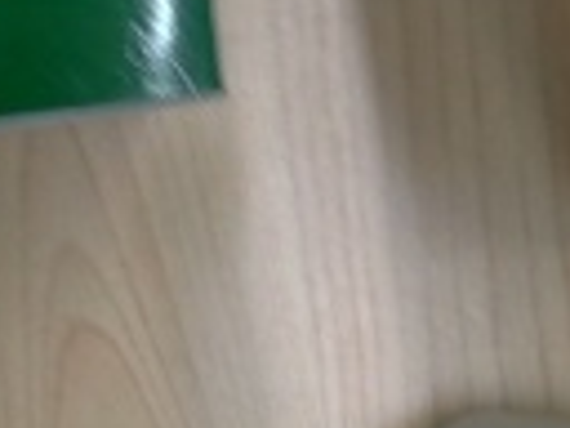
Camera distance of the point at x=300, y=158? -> 193 millimetres
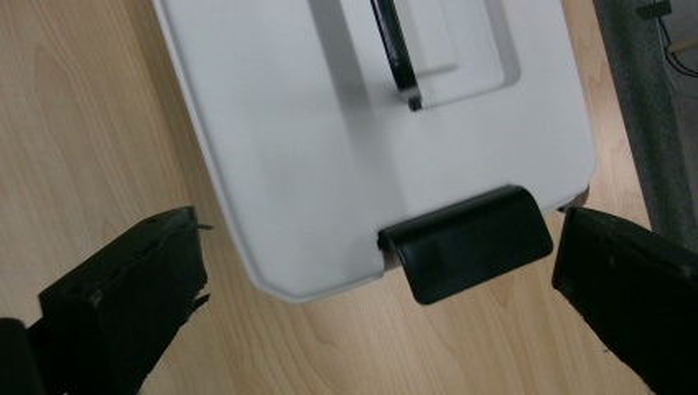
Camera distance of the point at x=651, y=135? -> 1124 millimetres
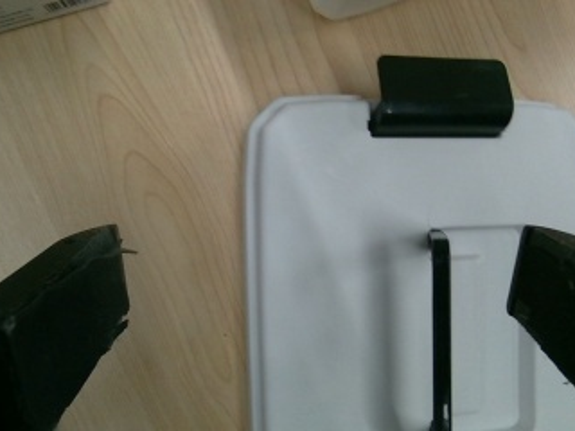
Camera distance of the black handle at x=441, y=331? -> 181 millimetres
